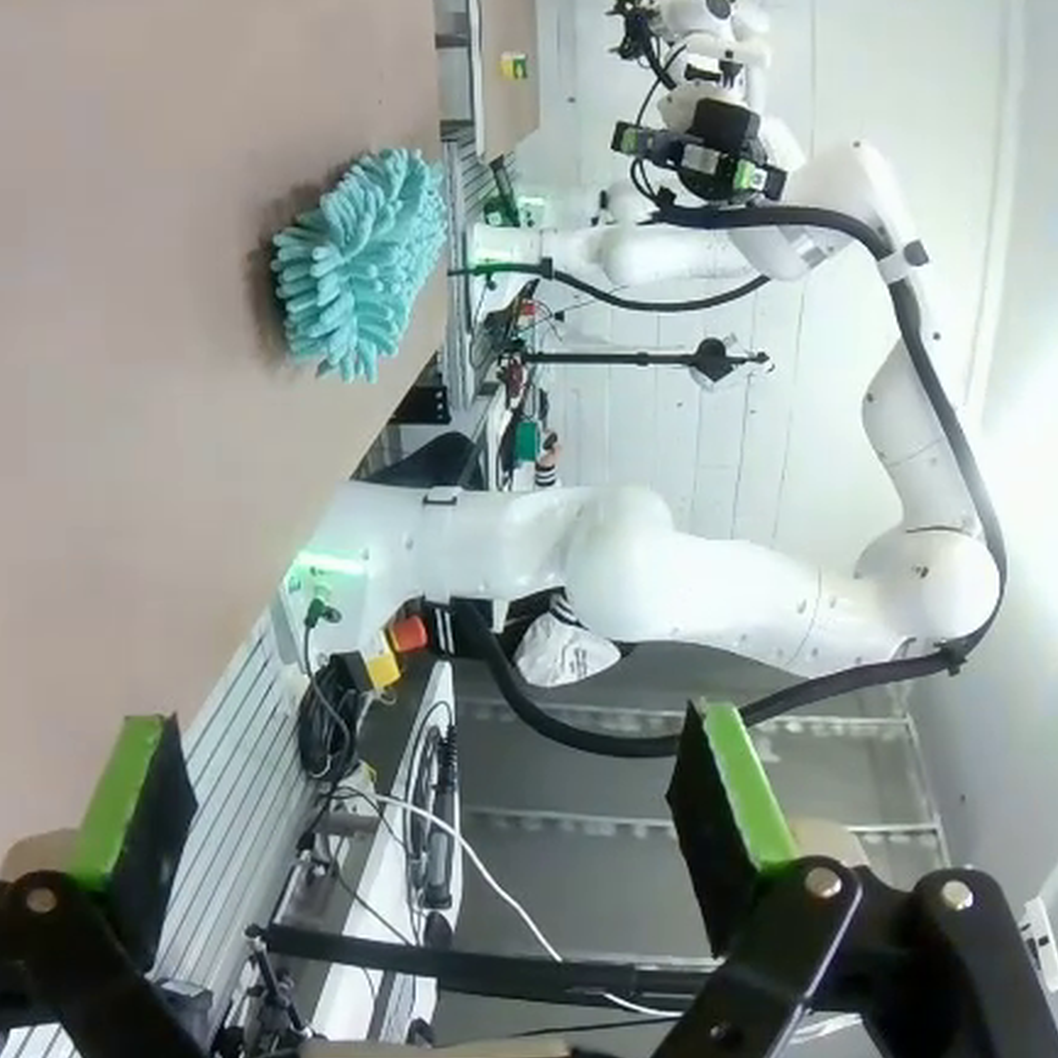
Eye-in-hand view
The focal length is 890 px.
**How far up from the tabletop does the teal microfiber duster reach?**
6.5 centimeters

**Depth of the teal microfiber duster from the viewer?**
48.6 centimeters

